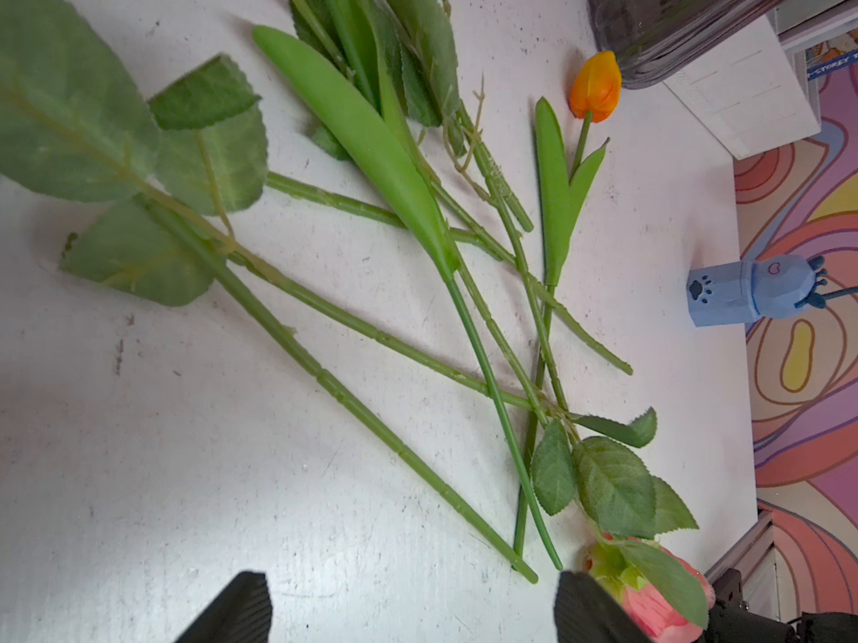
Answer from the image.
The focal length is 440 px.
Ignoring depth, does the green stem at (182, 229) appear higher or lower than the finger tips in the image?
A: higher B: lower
A

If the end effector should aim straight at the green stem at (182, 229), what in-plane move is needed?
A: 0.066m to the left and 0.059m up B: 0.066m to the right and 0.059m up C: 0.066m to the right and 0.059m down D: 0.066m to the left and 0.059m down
A

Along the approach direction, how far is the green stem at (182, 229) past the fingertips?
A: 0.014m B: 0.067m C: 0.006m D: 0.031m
B

